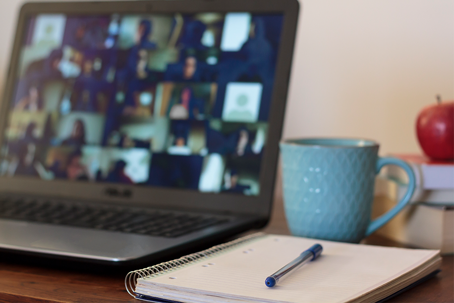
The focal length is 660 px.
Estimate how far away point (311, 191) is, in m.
0.612
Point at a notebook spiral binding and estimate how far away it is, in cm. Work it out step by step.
Pixel: (182, 261)
Endpoints: (124, 283), (264, 233)
Size in the image = sqrt((264 - 124)^2 + (283 - 233)^2) = 149 px
Real size: about 11.5 cm
Depth = focal length * real size / size in the image = 660 * 11.5 / 149 = 50.9 cm
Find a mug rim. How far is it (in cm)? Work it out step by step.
Pixel: (358, 145)
Endpoints: (280, 142), (379, 145)
Size in the image = sqrt((379 - 280)^2 + (145 - 142)^2) = 99 px
Real size: about 9.6 cm
Depth = focal length * real size / size in the image = 660 * 9.6 / 99 = 64.0 cm
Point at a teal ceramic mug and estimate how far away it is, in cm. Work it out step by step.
Pixel: (335, 188)
Endpoints: (282, 179), (408, 200)
Size in the image = sqrt((408 - 282)^2 + (200 - 179)^2) = 128 px
Real size: about 11.8 cm
Depth = focal length * real size / size in the image = 660 * 11.8 / 128 = 60.8 cm
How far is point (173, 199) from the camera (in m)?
0.704
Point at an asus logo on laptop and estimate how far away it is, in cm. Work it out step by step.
Pixel: (118, 193)
Endpoints: (104, 191), (131, 194)
Size in the image = sqrt((131 - 104)^2 + (194 - 191)^2) = 27 px
Real size: about 3.1 cm
Depth = focal length * real size / size in the image = 660 * 3.1 / 27 = 75.8 cm
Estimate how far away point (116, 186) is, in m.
0.731
